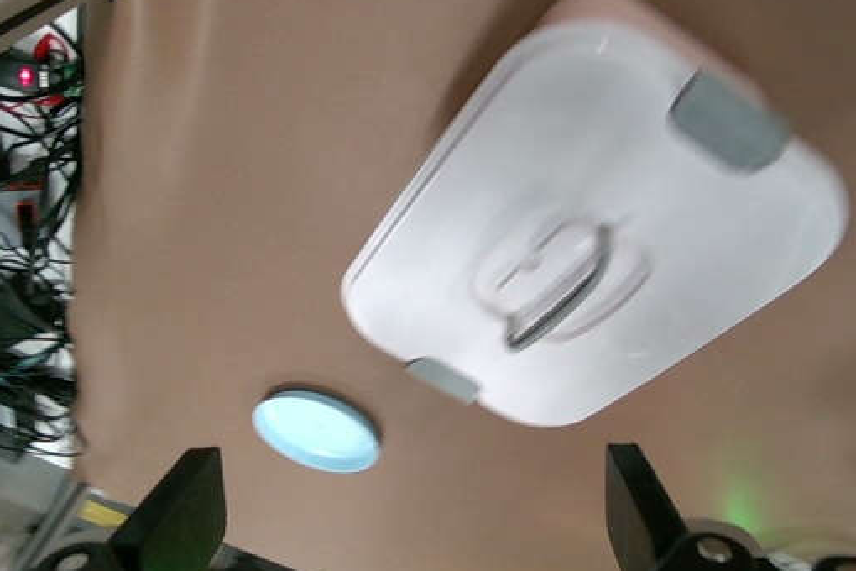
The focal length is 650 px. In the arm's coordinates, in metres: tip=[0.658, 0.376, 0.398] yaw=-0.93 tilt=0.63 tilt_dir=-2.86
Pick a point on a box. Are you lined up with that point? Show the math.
Box: pixel (640, 204)
Spot straight below the gripper: (541, 46)
Offset right in the picture ≈ 0.067 m
Offset up in the picture ≈ -0.094 m
Picture right, in the arm's axes = (cos(yaw), sin(yaw)) = (cos(-0.93), sin(-0.93)) = (0.598, -0.802)
Picture up, in the arm's axes = (-sin(yaw), cos(yaw)) = (0.802, 0.598)
Move = offset right × picture right + offset up × picture up = 0.067 × (0.598, -0.802) + (-0.094) × (0.802, 0.598) = (-0.035, -0.110) m
New position = tip + move = (0.658, 0.376) + (-0.035, -0.110) = (0.623, 0.266) m
Distance to move = √((-0.035)² + (-0.110)²) = 0.115 m
Lined up (within 0.02 m)? 0.115 ≥ 0.02, so no
